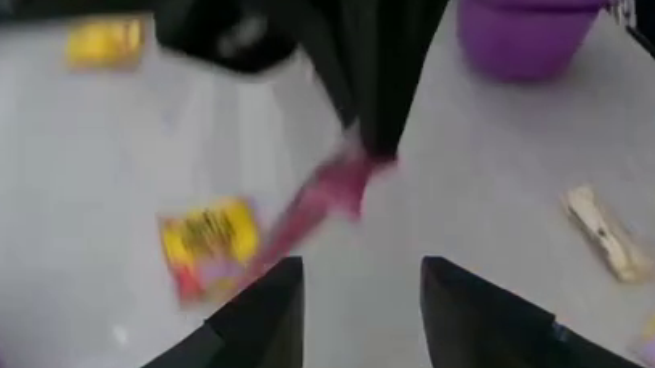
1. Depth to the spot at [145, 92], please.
approx. 52cm
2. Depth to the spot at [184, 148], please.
approx. 46cm
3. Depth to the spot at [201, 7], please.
approx. 22cm
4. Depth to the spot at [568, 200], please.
approx. 39cm
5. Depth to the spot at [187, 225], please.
approx. 39cm
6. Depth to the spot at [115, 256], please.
approx. 38cm
